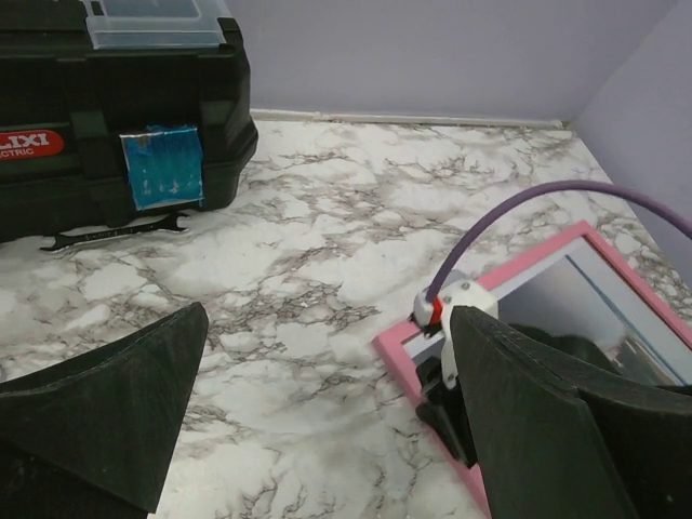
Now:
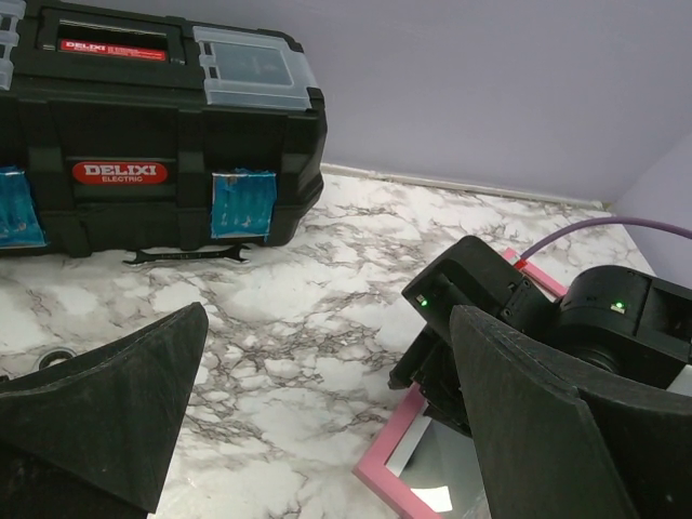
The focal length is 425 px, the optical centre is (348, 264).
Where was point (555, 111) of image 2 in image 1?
[507, 24]
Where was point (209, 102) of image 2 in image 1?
[95, 46]
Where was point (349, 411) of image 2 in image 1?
[317, 376]
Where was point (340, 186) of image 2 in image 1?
[282, 133]
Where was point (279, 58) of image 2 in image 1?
out of view
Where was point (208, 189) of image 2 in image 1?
[118, 155]
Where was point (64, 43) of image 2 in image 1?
out of view
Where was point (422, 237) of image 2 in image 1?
[377, 179]
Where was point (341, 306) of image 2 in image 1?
[297, 266]
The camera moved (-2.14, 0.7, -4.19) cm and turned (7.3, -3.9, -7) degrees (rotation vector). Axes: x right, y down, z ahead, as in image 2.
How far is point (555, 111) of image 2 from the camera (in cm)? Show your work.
In image 1: (507, 24)
Lens distortion: small
Without the rotation = (507, 24) rotated by (-7.3, 3.9, 7) degrees = (555, 107)
Parallax in y = 107 - 111 = -4 px, too small to triangulate
Depth by eye ≈ 69.2 cm
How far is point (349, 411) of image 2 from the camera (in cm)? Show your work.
In image 1: (317, 376)
Lens distortion: small
Without the rotation = (317, 376) rotated by (-7.3, 3.9, 7) degrees = (328, 432)
Parallax in x = 328 - 349 = -21 px
Pixels from centre = 328 - 348 = -20 px
Depth = (focal length · move right - pixels from centre · move ahead) / parallax = (425 · (-2.14) - (-20) · (-4.19)) / (-21) = (-909.5 - 83.8) / (-21) = -993.3 / (-21) = 47.3 cm
